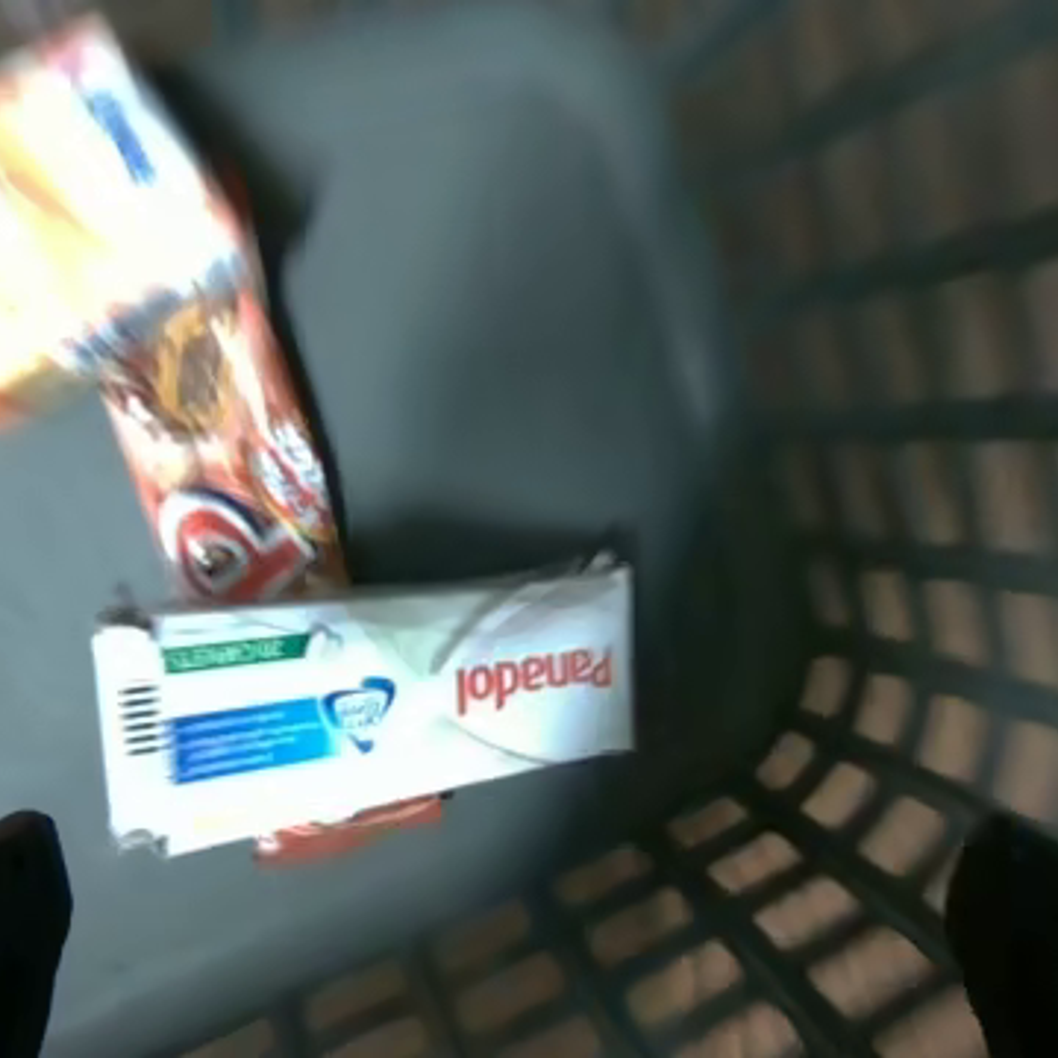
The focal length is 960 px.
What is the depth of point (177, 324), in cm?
21.7
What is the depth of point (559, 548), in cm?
26.6
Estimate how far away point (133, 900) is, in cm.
24.7
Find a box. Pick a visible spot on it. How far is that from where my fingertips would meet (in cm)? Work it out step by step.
Where the fingertips would meet: at (491, 867), depth ≈ 9.5 cm
Box: at (301, 709), depth ≈ 20.5 cm
Ahead = object depth - fingertip depth = 20.5 - 9.5 = 11.0 cm
Right of the fingertips ≈ -4.2 cm
Down from the fingertips ≈ 0.5 cm
Distance = sqrt(ahead^2 + right^2 + down^2) = sqrt(11.0^2 + (-4.2)^2 + 0.5^2) = 11.8 cm
